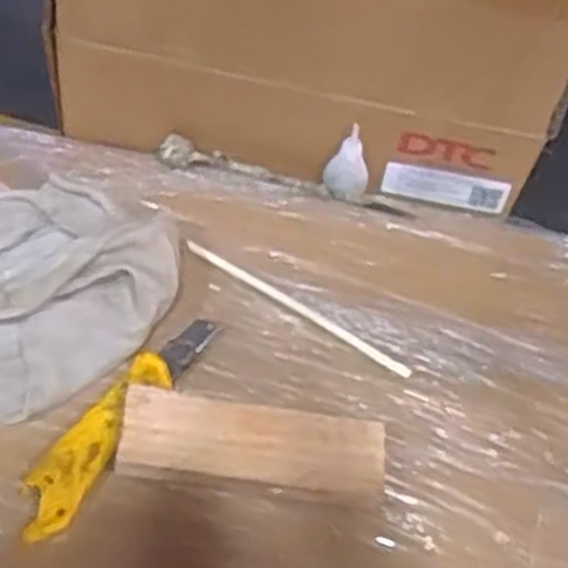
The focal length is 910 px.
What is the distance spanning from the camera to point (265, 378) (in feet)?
2.093

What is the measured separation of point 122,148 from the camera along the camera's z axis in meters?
0.767

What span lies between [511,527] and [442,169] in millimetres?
282

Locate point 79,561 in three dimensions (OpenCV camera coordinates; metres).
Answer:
(-0.121, 0.163, 0.546)

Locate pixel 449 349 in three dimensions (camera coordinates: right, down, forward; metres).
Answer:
(0.118, 0.046, 0.661)

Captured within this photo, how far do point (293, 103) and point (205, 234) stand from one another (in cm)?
12.3

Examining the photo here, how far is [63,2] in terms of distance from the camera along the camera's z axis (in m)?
0.700

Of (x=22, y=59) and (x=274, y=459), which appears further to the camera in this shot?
(x=22, y=59)

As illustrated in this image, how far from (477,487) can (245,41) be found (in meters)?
0.353

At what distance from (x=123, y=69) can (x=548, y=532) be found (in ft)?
1.477

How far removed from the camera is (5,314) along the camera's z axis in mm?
598

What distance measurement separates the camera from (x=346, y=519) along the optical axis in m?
0.565

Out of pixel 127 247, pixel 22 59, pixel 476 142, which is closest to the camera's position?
pixel 127 247

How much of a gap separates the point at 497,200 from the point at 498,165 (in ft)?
0.118

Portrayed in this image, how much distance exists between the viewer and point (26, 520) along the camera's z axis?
22.17 inches

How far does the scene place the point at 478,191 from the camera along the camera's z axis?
73.7 centimetres

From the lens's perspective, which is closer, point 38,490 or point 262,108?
point 38,490

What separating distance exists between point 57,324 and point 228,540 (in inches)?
7.02

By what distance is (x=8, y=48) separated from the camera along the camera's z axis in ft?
7.216

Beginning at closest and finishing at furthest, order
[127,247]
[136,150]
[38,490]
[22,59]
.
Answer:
[38,490] < [127,247] < [136,150] < [22,59]

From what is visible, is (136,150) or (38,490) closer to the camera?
(38,490)

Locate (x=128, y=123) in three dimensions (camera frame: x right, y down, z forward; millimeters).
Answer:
(-130, -134, 752)

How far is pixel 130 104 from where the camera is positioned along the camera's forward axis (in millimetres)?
734
